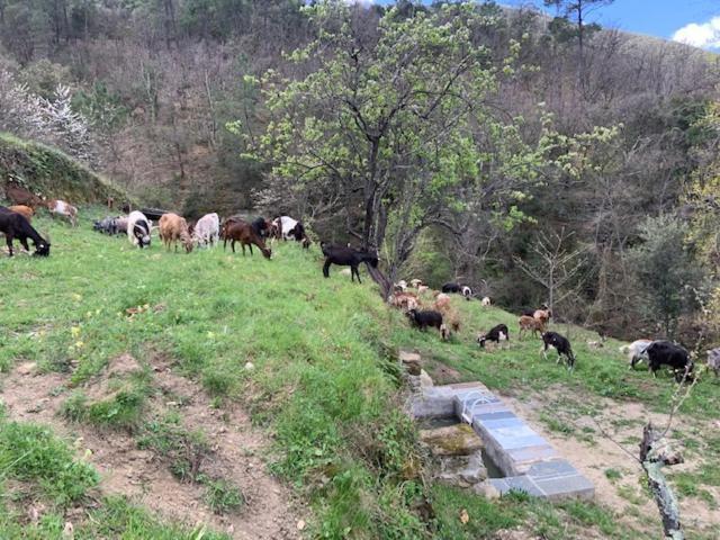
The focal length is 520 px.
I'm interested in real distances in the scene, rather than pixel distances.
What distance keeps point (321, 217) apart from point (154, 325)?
21.4 metres

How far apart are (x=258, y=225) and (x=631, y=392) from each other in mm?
10027

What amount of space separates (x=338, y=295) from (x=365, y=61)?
220 inches

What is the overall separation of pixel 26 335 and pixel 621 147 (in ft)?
99.2

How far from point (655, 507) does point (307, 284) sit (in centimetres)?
636

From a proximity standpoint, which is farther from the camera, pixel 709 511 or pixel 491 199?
pixel 491 199

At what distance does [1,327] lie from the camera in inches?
248

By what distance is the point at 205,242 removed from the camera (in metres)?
13.6

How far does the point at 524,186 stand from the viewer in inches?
599

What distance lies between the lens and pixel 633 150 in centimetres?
2748

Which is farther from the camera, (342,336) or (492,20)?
(492,20)

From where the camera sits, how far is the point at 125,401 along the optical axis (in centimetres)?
457

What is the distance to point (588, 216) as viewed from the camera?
92.2 feet

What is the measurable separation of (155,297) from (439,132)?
23.7 feet

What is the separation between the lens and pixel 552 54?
43.3m

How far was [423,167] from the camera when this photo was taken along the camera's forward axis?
38.6 ft

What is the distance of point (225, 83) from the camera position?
37938mm

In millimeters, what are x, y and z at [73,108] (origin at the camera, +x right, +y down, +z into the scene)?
(-16647, -9387, 30328)

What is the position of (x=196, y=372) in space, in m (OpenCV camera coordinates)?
(-1.71, 1.08, 5.46)

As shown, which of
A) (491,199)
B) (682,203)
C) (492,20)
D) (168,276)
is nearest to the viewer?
(168,276)

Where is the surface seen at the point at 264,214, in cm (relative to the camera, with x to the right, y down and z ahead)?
(-494, -290, 2712)

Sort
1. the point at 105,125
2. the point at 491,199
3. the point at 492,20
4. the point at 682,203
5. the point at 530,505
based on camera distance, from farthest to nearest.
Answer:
the point at 105,125, the point at 682,203, the point at 491,199, the point at 492,20, the point at 530,505

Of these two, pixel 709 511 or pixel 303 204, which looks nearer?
pixel 709 511
